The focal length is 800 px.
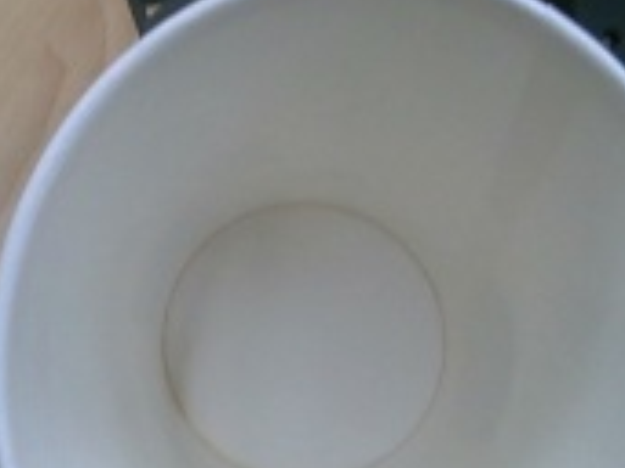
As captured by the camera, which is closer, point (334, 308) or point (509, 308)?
point (509, 308)

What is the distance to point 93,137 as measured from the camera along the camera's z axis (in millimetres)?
85

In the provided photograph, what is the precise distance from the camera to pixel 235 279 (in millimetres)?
129

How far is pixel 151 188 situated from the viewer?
0.344 feet

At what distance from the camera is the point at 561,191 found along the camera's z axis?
0.092 metres

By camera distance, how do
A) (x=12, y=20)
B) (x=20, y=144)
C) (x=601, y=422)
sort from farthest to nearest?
(x=12, y=20) > (x=20, y=144) > (x=601, y=422)

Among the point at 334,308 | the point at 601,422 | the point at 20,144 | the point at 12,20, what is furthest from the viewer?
the point at 12,20

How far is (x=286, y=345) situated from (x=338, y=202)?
0.096 feet

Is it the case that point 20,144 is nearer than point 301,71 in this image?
No

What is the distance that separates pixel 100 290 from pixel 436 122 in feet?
0.154

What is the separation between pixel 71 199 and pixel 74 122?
0.014 m

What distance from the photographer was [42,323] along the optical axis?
8.0 centimetres

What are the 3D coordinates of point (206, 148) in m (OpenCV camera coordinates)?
(-0.015, -0.012, 0.111)

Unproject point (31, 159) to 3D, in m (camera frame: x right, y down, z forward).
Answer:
(-0.108, -0.029, 0.297)

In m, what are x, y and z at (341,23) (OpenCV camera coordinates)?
(0.003, -0.023, 0.088)

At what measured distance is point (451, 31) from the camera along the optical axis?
0.276ft

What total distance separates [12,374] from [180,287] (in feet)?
0.198

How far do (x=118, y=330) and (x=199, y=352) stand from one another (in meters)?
0.023

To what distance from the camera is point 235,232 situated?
4.88 inches

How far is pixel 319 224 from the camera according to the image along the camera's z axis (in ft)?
0.404

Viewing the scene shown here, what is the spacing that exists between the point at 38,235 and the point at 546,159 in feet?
0.181

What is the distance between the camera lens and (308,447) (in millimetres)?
136
